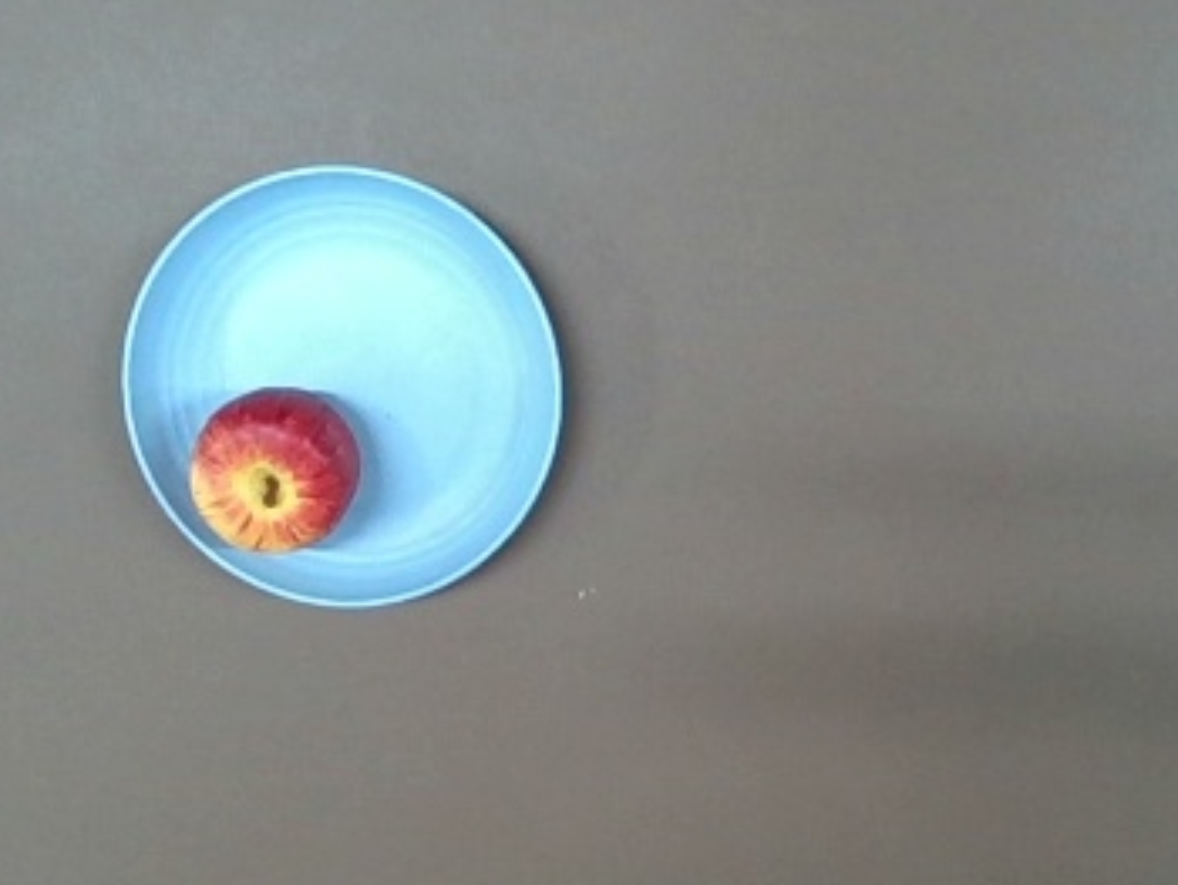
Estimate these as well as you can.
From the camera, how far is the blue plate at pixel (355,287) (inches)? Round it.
24 in
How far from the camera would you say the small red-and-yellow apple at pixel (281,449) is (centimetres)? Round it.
56 cm
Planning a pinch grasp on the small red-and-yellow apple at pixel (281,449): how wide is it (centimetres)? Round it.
7 cm
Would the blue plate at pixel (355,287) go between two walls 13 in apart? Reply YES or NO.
YES
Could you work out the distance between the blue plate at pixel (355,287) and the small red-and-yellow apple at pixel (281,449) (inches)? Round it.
4 in
